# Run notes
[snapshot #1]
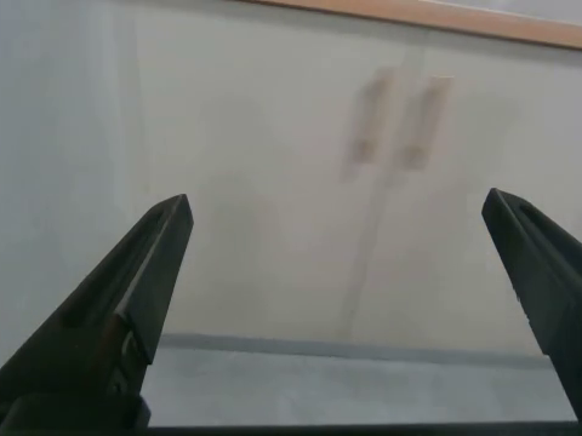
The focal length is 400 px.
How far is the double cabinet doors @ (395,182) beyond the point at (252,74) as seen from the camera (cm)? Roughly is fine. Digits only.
9
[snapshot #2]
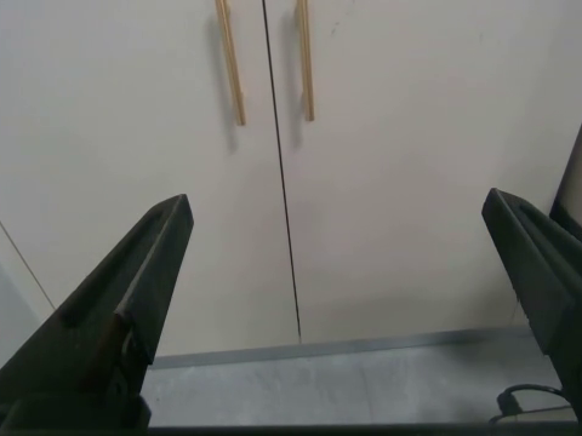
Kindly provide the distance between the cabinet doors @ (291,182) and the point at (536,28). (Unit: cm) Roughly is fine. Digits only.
32
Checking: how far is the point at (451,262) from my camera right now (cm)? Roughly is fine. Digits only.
61
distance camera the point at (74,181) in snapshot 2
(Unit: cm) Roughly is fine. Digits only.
50
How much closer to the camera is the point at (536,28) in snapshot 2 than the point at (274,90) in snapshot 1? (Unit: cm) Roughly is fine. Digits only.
13
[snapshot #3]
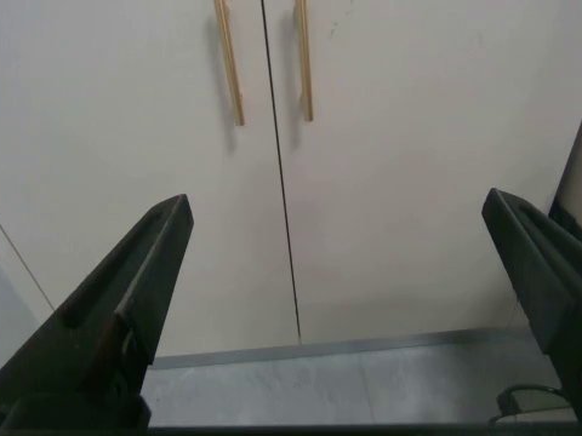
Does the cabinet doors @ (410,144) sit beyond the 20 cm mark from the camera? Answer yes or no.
Yes.
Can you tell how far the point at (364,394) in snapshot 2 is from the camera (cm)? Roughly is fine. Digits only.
73
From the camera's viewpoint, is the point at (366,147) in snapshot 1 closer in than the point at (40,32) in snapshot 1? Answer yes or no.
No.
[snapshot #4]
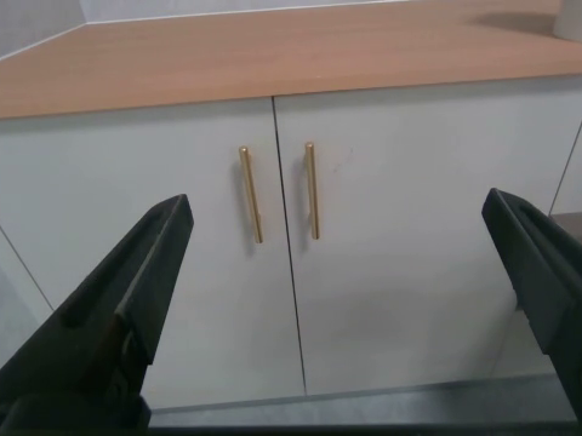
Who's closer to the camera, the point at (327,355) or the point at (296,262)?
point at (296,262)
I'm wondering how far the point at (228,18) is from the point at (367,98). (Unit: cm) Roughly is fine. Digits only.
52
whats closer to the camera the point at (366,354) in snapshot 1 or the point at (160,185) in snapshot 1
point at (160,185) in snapshot 1
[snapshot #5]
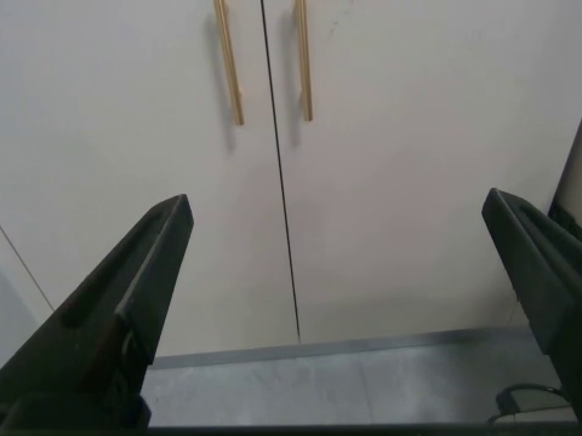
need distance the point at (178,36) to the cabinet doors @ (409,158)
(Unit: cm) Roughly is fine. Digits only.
30
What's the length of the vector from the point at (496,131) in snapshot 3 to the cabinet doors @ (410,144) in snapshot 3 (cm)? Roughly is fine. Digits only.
11
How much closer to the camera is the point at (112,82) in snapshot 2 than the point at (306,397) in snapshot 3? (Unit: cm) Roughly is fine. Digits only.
30
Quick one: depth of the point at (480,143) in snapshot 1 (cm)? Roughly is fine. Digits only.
59
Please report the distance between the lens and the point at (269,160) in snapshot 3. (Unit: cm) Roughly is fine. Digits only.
50
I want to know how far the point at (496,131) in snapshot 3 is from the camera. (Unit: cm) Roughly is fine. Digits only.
48
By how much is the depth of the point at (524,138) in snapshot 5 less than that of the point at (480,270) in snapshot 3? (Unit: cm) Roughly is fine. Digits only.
13
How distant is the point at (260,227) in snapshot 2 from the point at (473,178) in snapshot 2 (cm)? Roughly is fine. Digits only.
30
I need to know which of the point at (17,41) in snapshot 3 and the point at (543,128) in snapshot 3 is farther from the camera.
point at (543,128) in snapshot 3
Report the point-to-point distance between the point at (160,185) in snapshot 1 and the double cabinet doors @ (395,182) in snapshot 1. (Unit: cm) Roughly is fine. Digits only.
37
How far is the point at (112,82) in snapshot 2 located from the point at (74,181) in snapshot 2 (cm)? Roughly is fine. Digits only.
14
